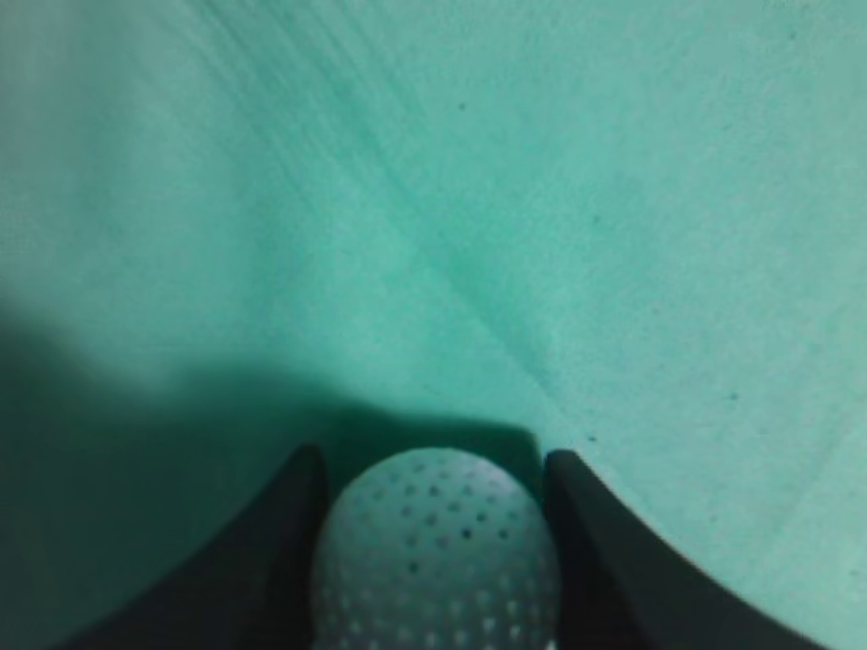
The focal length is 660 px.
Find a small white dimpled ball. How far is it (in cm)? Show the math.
Position in the image: (438, 555)
Edge pixels: (317, 549), (554, 549)
Size in pixels = 554 − 317 = 237 px
Physical size ≈ 3.6 cm
Distance from the camera = focal length × physical size / size in pixels = 660 × 3.6 / 237 = 10.0 cm
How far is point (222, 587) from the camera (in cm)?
7.4
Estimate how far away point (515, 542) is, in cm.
10.4
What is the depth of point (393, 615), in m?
0.098
